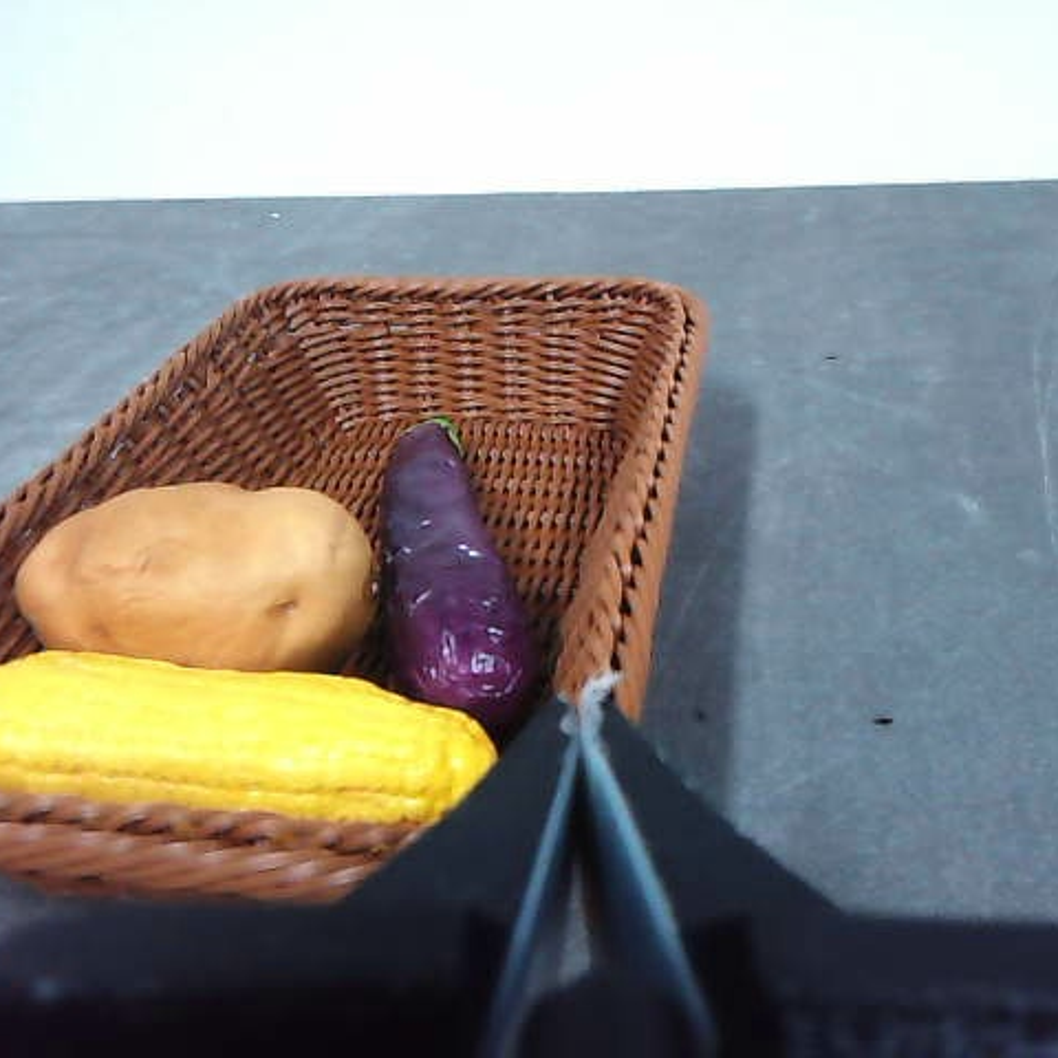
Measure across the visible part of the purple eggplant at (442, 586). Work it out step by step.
Real size ≈ 3.5 cm
Edges: (382, 601), (508, 570)
Apparent size = sqrt((508 - 382)^2 + (601 - 570)^2) = 130 px
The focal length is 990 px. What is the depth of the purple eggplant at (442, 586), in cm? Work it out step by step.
Distance from the camera = focal length * real size / apparent size = 990 * 3.5 / 130 = 26.7 cm
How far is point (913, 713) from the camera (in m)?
0.290
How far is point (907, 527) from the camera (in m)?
0.365
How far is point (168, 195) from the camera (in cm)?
75.0
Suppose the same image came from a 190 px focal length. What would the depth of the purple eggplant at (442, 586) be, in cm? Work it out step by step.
Distance from the camera = focal length * real size / apparent size = 190 * 3.5 / 130 = 5.1 cm
